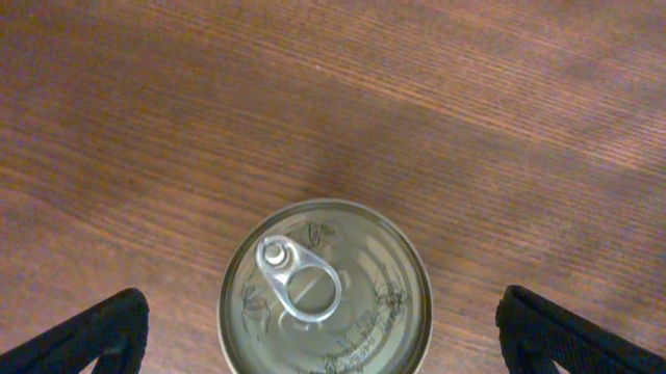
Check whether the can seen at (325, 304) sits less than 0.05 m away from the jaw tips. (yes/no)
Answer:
Yes
